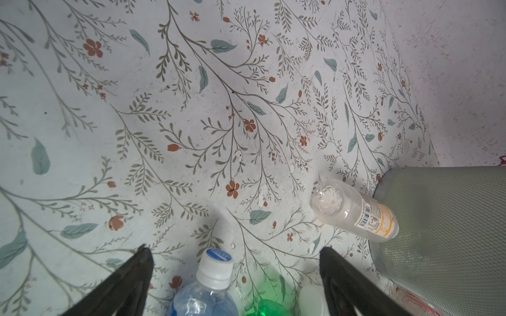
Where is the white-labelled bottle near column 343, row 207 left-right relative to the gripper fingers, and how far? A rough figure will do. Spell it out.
one hundred twenty-nine millimetres right

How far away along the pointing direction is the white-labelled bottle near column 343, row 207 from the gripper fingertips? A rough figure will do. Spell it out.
one hundred two millimetres

